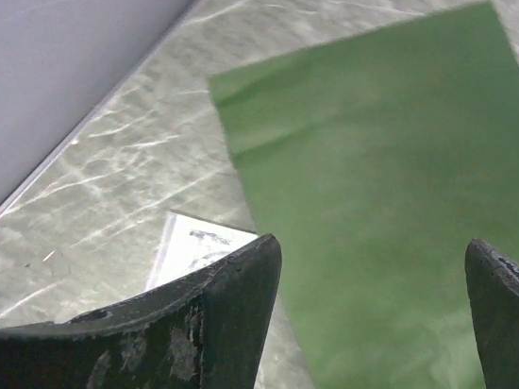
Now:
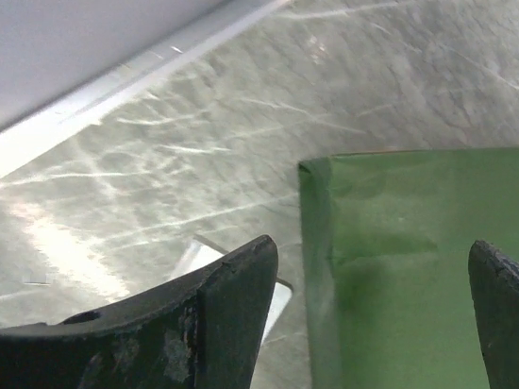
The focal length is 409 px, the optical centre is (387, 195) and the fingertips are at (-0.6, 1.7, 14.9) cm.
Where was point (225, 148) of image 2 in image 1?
[176, 135]
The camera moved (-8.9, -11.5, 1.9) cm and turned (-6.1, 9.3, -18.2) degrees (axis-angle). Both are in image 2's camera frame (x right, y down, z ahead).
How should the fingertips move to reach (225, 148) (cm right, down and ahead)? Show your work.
In image 1: (176, 135)
Lens distortion: small
With the camera's turn undone = (176, 135) rotated by (6.1, -9.3, 18.2) degrees = (118, -2)
Parallax in y = -2 - 148 = -150 px
Pixels from centre = -2 - 195 = -197 px
Depth = (focal length * move down - pixels from centre * move ahead) / parallax = (409 * (-11.5) - (-197) * 1.9) / (-150) = (-4703.5 - (-374.3)) / (-150) = -4329.2 / (-150) = 28.9 cm
Right of the camera: about -11.6 cm
Down from the camera: about -3.3 cm
Offset = (right, down, depth) - fingertips = (-11.6, -3.3, 28.9) - (-0.6, 1.7, 14.9) = (-11.0, -5.0, 14.0) cm
If I closed now, would that point be between the fingertips? no
